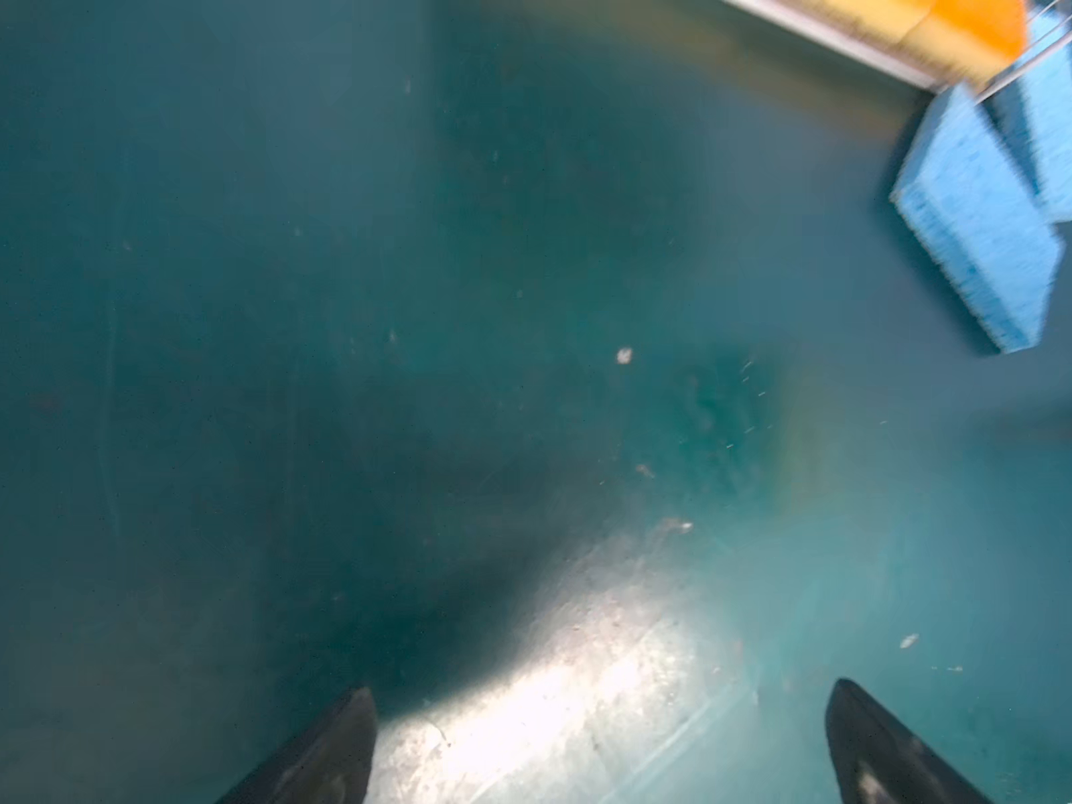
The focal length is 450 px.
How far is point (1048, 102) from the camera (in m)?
0.28
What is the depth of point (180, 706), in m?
0.11
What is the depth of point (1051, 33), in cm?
25.7
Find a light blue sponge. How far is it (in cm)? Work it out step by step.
Pixel: (964, 199)
Endpoints: (920, 127), (1043, 324)
Apparent size = √((1043 − 920)² + (324 − 127)²) = 232 px
Physical size ≈ 12.7 cm
Depth = focal length × physical size / apparent size = 450 × 12.7 / 232 = 24.6 cm
